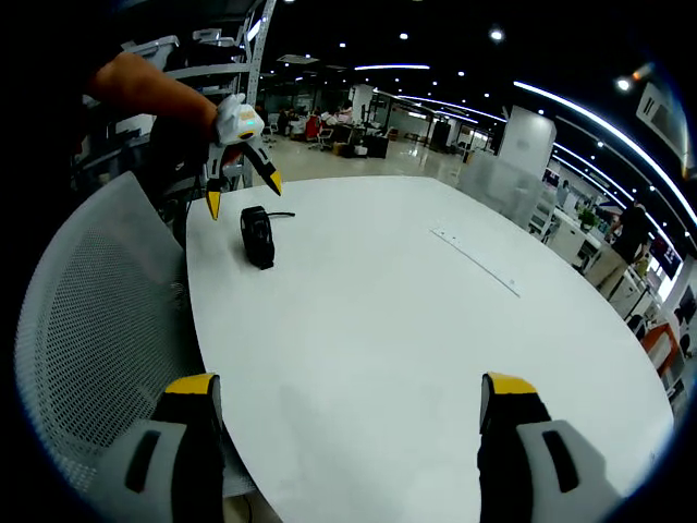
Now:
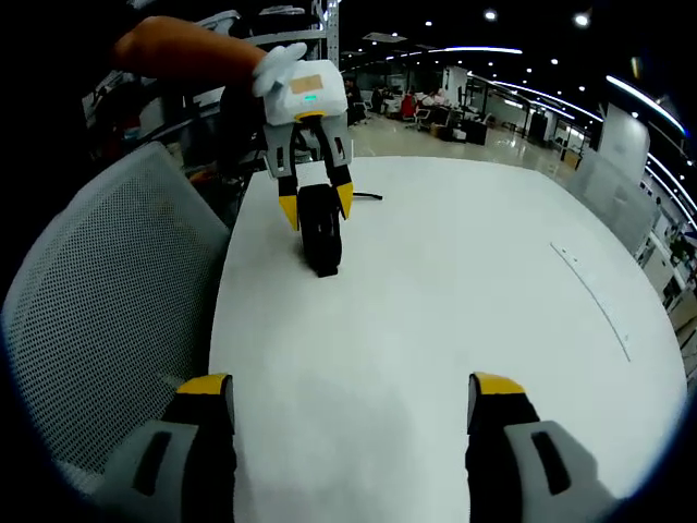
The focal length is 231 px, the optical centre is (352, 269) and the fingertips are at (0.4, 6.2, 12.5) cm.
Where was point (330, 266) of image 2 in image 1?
[269, 264]
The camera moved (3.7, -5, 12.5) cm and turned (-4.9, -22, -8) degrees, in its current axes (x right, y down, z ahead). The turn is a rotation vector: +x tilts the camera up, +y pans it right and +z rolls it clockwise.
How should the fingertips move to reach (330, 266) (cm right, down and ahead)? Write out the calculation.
In image 1: (269, 264)
Lens distortion: too large to triangulate
Depth ~ 27.0 cm
Right of the camera = (x - centre x) * depth / focal length = (330 - 352) * 27.0 / 231 = -2.6 cm
Down from the camera = (y - centre y) * depth / focal length = (266 - 269) * 27.0 / 231 = -0.4 cm
From the fingertips = (right, down, depth) - fingertips = (-2.6, -0.4, 27.0) - (0.4, 6.2, 12.5) = (-3.0, -6.6, 14.5) cm
Between the fingers? no
